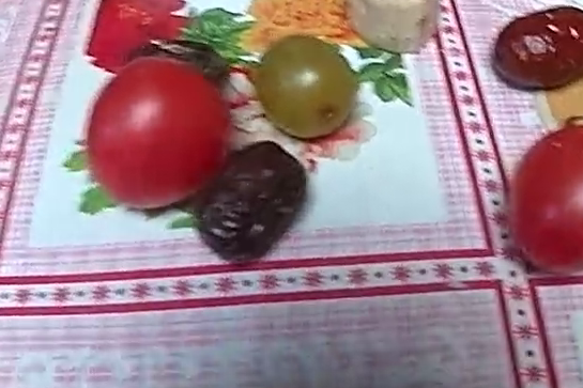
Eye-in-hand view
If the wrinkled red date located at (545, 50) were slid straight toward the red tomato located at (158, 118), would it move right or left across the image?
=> left
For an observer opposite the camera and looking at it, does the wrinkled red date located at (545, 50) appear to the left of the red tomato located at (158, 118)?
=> yes
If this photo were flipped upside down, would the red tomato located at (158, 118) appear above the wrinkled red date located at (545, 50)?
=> yes
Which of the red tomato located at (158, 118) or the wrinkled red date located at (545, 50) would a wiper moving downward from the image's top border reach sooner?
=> the wrinkled red date
